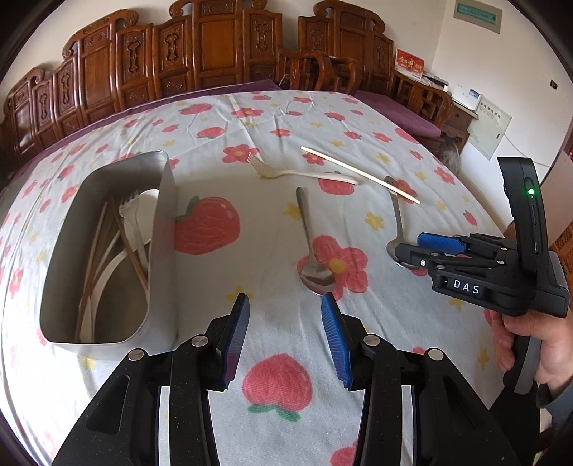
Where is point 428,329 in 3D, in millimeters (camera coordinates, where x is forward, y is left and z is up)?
(166, -135, -81)

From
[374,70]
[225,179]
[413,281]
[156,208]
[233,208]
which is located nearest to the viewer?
[156,208]

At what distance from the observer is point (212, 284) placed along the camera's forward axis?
0.582 ft

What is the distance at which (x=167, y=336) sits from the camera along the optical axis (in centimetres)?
13.0

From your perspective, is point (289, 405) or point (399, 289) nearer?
point (289, 405)

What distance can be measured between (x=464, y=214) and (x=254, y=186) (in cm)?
33.8

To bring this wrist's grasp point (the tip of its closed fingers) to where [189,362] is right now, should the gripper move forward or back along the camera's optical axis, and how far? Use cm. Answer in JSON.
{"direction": "back", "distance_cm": 6.7}

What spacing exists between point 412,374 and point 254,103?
558 millimetres

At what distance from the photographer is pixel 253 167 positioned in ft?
0.92

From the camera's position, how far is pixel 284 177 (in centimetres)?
27.0

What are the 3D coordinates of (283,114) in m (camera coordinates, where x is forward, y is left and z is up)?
(0.406, 0.006, 0.273)

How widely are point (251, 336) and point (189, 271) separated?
0.08 meters

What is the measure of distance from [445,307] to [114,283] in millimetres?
334

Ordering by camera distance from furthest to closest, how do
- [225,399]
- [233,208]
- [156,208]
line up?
1. [233,208]
2. [156,208]
3. [225,399]

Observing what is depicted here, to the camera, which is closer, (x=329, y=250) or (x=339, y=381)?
(x=339, y=381)

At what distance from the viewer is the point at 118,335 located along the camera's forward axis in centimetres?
13.6

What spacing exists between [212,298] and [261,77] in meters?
1.23

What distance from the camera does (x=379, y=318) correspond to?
0.17 metres

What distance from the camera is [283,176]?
27.2cm

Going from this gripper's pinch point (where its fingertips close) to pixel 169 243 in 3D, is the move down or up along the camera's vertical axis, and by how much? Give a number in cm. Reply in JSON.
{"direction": "up", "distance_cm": 3.5}

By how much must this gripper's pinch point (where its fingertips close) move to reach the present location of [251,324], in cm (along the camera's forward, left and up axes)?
(3.1, 2.7, -2.7)

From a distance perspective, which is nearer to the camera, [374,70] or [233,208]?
[233,208]

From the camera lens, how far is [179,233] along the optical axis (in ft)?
0.67

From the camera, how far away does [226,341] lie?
0.08 m

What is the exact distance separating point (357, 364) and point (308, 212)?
0.18m

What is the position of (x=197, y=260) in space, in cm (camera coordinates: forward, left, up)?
(19.0, 8.1, -1.5)

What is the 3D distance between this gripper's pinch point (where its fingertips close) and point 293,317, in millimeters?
44
